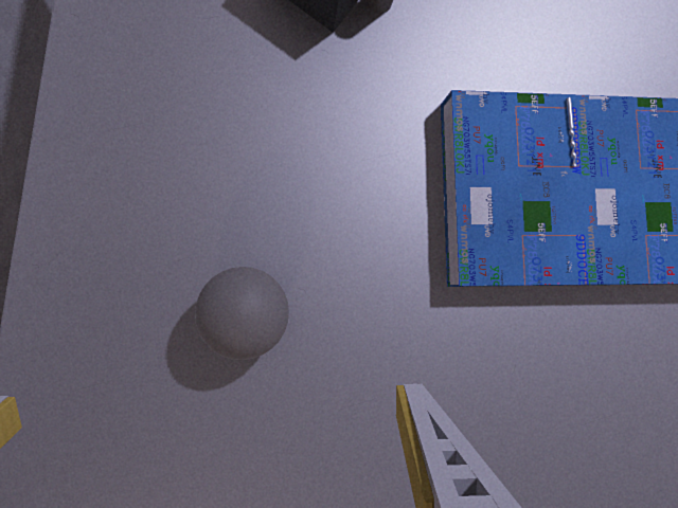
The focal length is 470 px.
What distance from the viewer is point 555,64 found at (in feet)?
1.18

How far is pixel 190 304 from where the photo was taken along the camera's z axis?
1.025 ft

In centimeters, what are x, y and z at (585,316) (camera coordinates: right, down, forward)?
(18.0, 4.6, 34.2)

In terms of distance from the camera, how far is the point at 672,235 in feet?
1.08

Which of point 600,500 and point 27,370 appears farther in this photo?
point 600,500

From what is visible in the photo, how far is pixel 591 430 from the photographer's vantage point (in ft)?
1.10

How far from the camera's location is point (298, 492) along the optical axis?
308 mm

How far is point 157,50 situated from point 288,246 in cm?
16.5

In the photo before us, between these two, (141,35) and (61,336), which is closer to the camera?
(61,336)

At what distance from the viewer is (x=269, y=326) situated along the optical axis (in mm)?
268

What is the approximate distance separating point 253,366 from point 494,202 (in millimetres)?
197

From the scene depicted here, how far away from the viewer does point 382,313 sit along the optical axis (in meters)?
0.33

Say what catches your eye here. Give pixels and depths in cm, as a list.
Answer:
- ball (242,313): 26.0 cm
- book (552,201): 32.2 cm

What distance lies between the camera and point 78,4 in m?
0.32

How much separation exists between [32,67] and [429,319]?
0.91 meters

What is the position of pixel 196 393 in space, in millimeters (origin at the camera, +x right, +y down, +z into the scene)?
(-94, 92, 307)

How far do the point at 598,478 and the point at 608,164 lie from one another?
223 mm
